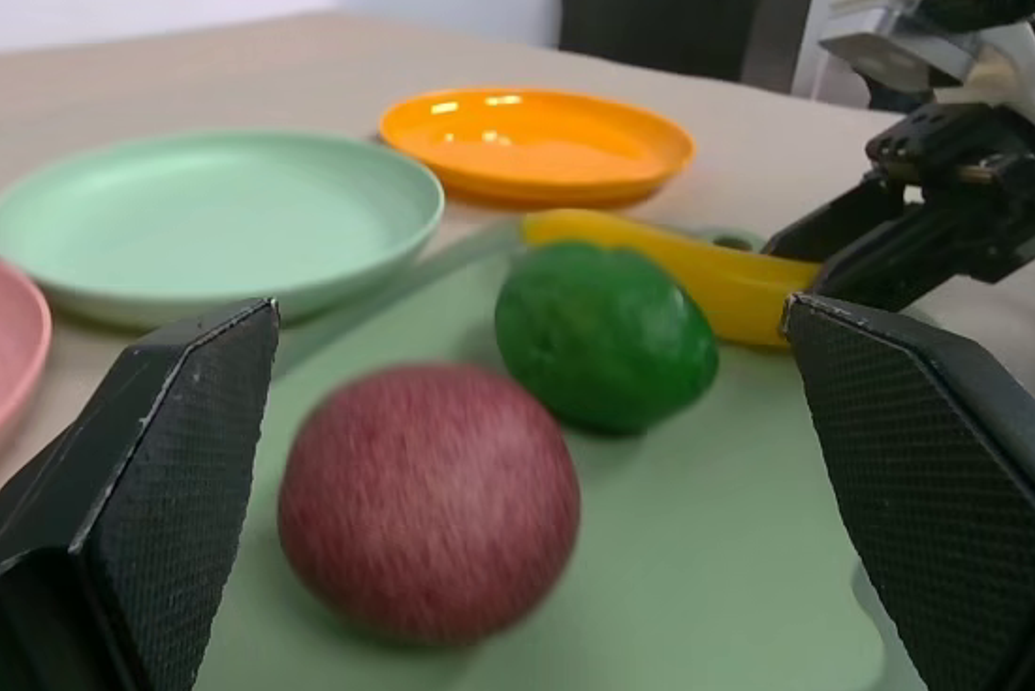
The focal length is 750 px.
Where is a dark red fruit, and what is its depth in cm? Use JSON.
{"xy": [431, 490], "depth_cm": 13.7}
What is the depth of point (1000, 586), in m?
0.061
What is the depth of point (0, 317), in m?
0.253
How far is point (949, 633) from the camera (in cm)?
6.8
